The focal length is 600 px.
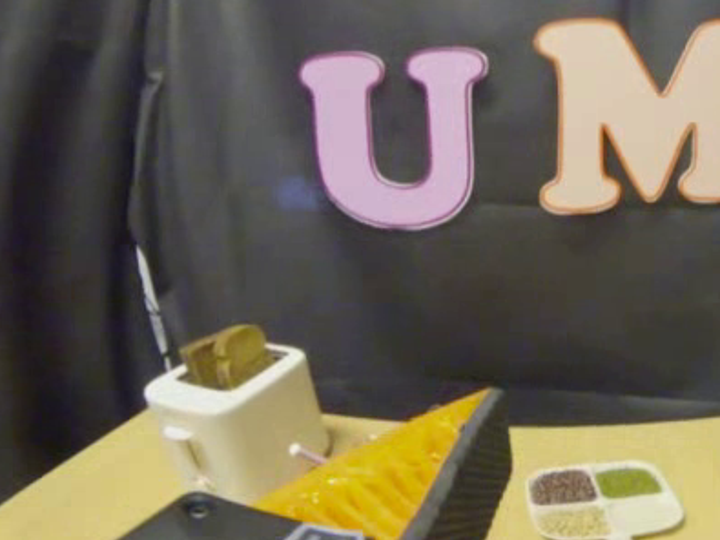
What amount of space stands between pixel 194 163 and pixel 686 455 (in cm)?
98.1

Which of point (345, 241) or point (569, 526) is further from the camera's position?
point (345, 241)

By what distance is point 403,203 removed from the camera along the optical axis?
94.9 centimetres

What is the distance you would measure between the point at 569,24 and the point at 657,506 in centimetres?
73.3

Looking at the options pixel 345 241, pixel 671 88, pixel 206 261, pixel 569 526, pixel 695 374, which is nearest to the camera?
pixel 569 526

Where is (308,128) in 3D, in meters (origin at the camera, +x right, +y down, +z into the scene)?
(-0.096, -0.259, 0.997)

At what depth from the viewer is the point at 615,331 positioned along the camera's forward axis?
852mm

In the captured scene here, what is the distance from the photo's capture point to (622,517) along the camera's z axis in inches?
20.49

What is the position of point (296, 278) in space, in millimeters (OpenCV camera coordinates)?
(-117, 19, 1081)

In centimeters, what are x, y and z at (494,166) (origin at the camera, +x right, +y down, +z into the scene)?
(19.9, -17.4, 85.9)

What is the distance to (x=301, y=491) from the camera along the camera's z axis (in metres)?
0.116

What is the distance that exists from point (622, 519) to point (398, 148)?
26.57 inches

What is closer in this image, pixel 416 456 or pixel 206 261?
pixel 416 456

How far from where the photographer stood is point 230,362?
69.0cm

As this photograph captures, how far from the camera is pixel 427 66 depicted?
867 mm

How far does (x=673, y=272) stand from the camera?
2.578 feet

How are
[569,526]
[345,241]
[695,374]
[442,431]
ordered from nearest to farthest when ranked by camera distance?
[442,431], [569,526], [695,374], [345,241]

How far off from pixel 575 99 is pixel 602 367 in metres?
0.478

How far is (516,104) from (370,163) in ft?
0.858

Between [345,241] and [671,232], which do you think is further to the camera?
[345,241]

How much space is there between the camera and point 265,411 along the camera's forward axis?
0.665m

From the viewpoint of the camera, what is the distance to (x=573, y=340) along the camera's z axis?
886 mm

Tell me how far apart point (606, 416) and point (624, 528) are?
16.62 inches
